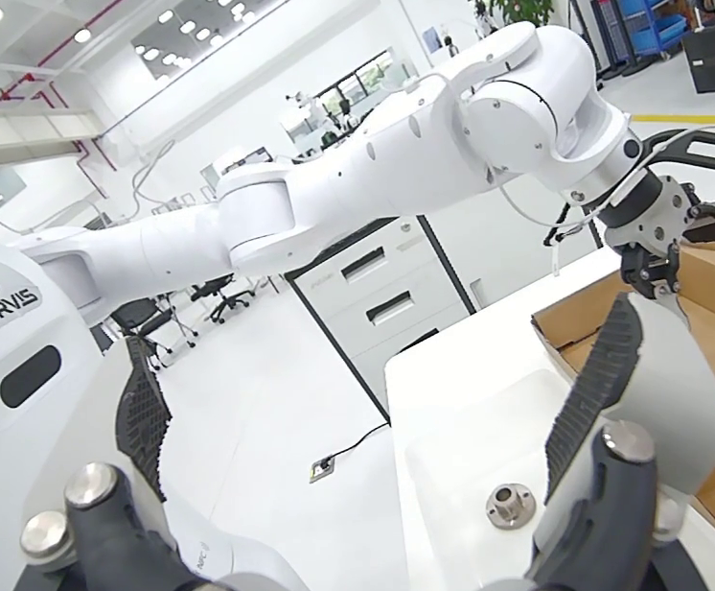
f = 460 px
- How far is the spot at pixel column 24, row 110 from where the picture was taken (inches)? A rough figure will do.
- 240 in
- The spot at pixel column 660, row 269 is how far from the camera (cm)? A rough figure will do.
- 38 cm
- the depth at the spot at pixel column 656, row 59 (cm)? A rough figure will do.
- 427 cm
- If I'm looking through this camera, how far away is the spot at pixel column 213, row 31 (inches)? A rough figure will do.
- 244 in
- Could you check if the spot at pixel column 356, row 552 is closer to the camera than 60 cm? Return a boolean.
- false
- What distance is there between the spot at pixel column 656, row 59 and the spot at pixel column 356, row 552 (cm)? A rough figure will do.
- 510 cm
